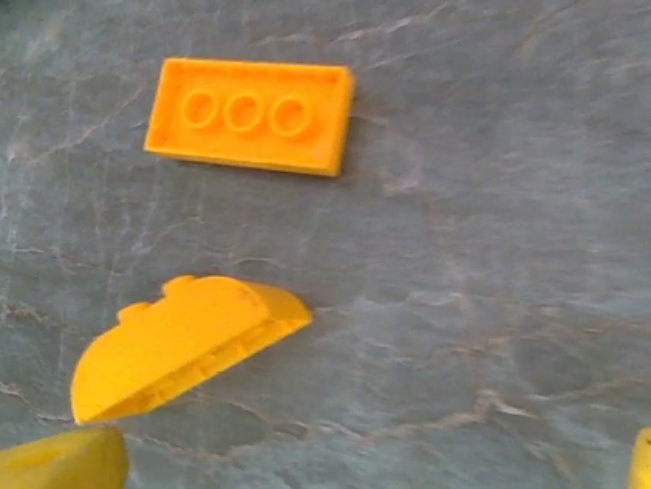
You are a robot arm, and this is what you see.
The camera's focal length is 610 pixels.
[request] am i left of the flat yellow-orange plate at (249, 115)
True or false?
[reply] False.
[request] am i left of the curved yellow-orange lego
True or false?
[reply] False.
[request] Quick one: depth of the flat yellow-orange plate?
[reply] About 19.1 cm.
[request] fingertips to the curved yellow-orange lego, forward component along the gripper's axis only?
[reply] About 6.0 cm.
